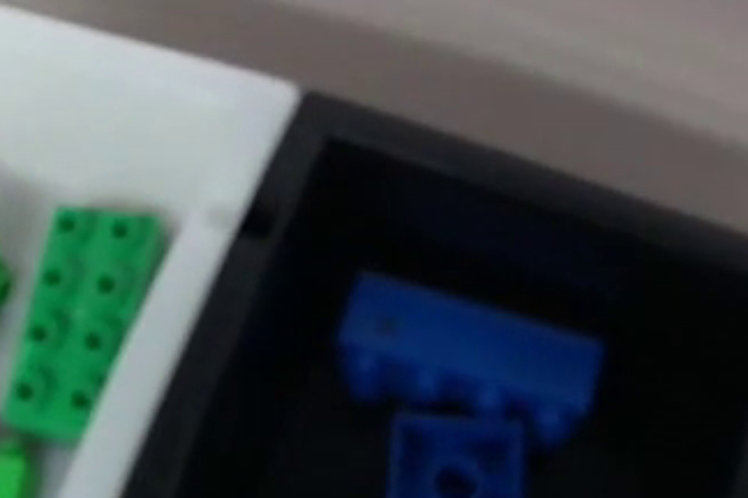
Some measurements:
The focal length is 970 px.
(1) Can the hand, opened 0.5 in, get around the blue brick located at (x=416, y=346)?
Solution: No.
